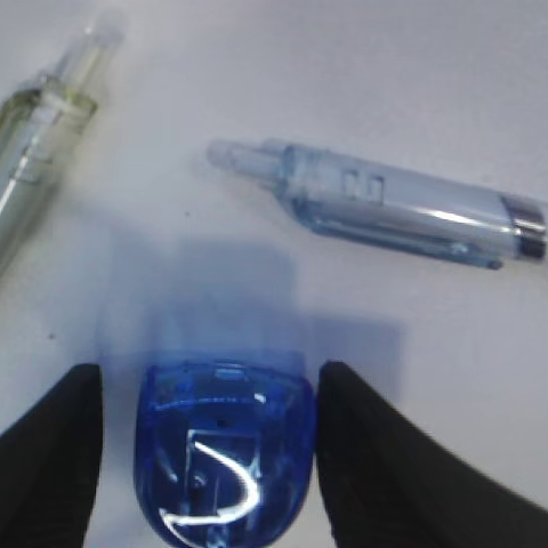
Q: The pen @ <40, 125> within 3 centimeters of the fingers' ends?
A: No
